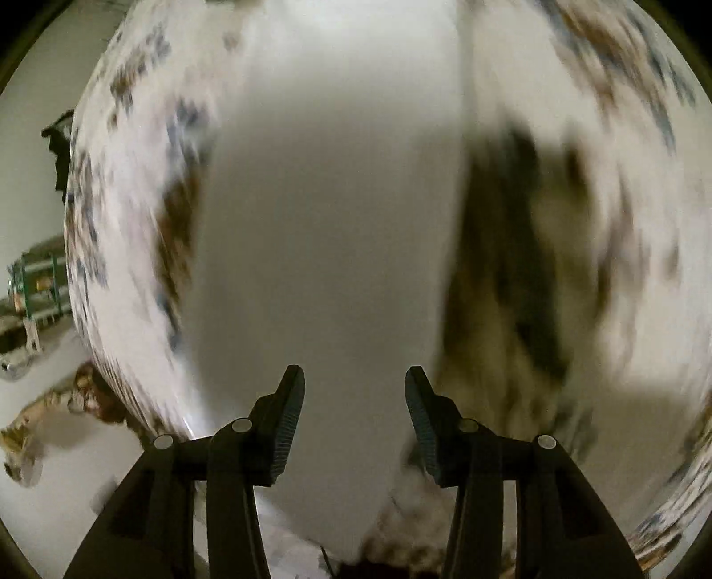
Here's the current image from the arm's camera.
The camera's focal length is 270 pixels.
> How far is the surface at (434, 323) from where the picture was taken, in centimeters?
Looks like 13 centimeters.
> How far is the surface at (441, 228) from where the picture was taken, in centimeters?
Looks like 12 centimeters.
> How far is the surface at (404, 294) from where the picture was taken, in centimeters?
Looks like 13 centimeters.
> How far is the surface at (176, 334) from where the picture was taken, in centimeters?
Looks like 21 centimeters.
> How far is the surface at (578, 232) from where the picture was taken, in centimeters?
Looks like 9 centimeters.
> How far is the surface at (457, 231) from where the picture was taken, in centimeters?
Looks like 11 centimeters.
